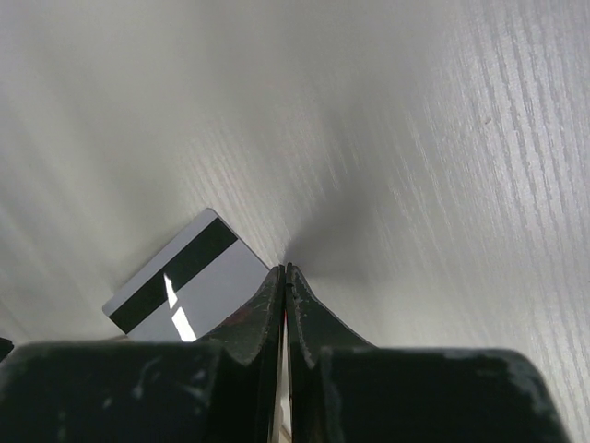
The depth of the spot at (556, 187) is 11.3 centimeters.
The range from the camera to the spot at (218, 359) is 3.3 centimeters.
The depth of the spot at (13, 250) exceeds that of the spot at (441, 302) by 5.8 centimeters.
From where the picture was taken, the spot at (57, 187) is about 17.0 centimeters away.
